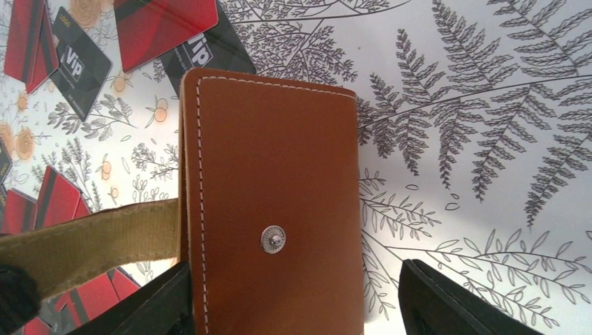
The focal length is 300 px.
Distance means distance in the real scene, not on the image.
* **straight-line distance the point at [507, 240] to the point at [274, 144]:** 9.4 cm
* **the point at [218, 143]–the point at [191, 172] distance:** 1.1 cm
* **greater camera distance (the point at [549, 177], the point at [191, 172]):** the point at [549, 177]
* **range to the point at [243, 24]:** 16.2 cm
